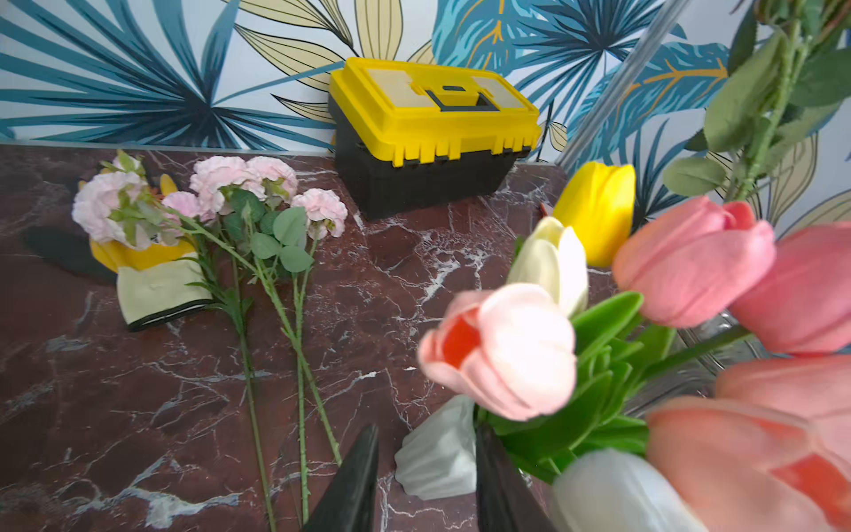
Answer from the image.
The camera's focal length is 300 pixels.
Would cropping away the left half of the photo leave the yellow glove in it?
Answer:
no
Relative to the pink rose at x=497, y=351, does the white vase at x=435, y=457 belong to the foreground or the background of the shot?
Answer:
the background
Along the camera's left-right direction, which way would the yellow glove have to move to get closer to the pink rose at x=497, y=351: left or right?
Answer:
right
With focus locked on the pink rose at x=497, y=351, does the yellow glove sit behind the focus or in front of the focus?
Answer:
behind the focus
